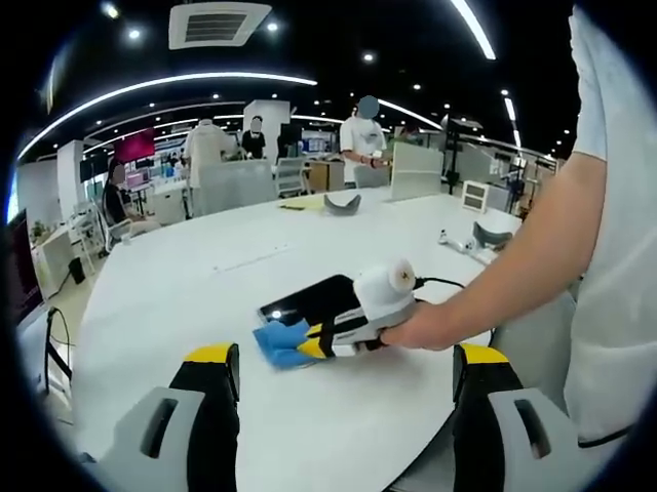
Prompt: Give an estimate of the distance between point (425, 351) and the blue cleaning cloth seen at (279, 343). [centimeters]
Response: 24.5

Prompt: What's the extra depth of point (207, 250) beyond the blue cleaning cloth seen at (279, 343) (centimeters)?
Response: 32.1

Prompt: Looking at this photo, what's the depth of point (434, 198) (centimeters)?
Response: 154.0

